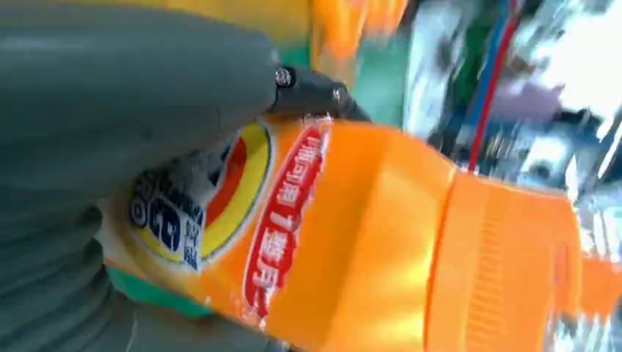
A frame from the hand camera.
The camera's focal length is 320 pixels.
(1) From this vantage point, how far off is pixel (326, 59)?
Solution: around 46.5 cm
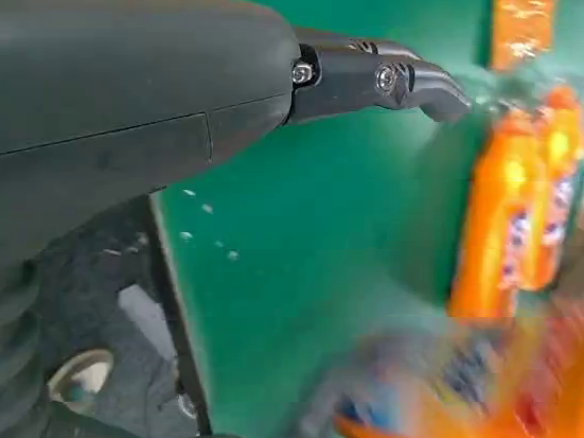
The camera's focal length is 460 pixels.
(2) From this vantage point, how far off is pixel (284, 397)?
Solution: around 42.7 cm
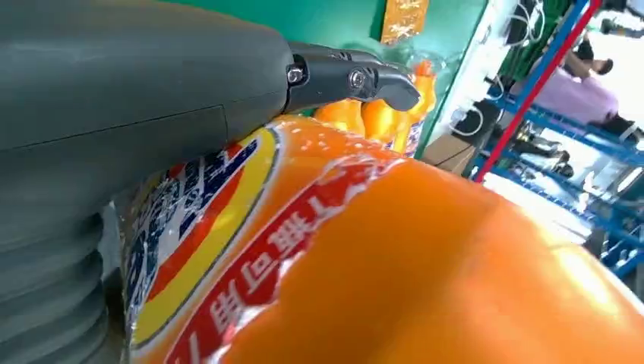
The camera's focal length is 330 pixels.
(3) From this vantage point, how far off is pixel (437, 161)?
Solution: around 94.1 cm
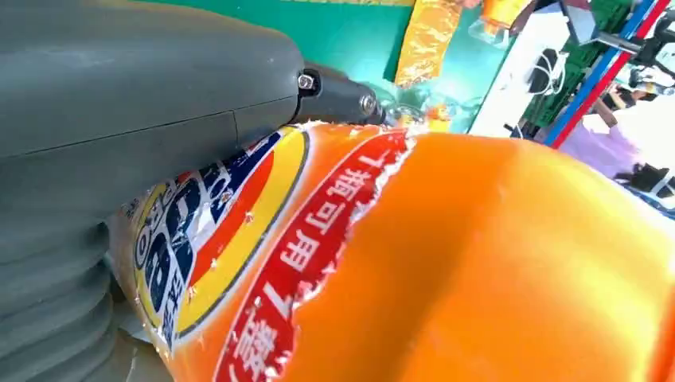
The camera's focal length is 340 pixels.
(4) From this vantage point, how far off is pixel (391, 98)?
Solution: around 49.5 cm
